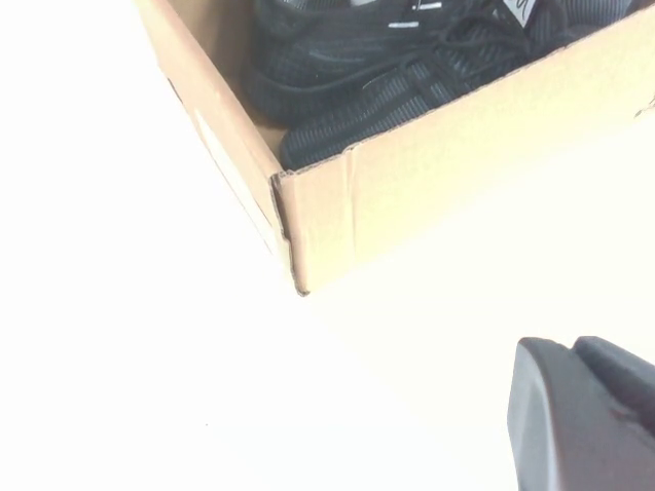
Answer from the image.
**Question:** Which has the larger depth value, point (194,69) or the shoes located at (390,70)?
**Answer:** Checking point (194,69) against the shoes located at (390,70), the farther from the camera turns out to be the shoes located at (390,70).

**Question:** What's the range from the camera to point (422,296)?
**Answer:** The depth of point (422,296) is 0.390 m.

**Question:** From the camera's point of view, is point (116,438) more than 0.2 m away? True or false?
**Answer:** true

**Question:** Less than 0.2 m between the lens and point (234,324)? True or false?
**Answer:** false

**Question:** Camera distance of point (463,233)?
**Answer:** The photo places point (463,233) at a depth of 0.412 m.

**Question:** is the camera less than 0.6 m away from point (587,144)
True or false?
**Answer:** true

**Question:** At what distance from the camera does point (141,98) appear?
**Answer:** The distance between the lens and point (141,98) is 0.506 m.

